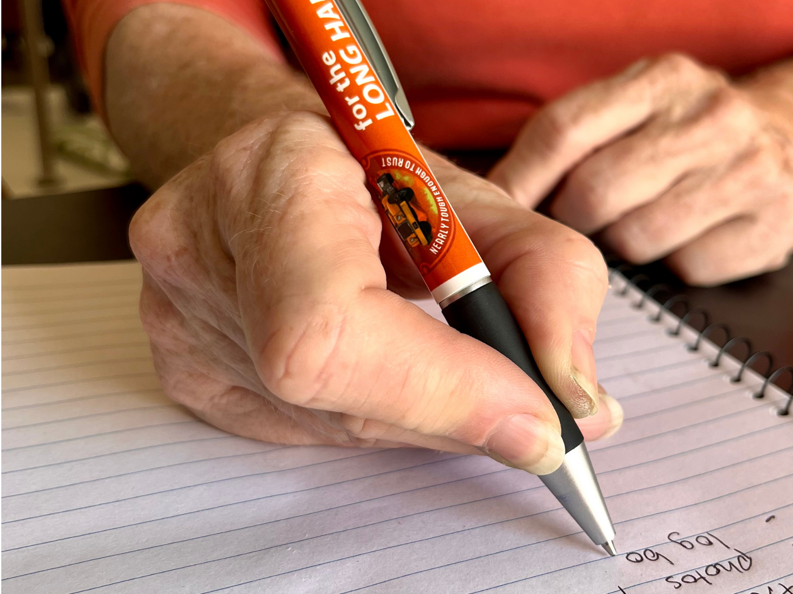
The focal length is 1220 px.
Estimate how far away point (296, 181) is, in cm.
19.3
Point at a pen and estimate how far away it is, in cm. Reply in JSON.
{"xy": [386, 138], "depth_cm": 20.5}
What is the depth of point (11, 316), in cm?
26.0
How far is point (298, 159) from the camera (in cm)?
19.7
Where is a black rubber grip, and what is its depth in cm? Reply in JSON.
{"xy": [507, 342], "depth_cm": 20.2}
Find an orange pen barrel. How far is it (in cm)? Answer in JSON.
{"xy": [370, 126], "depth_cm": 20.5}
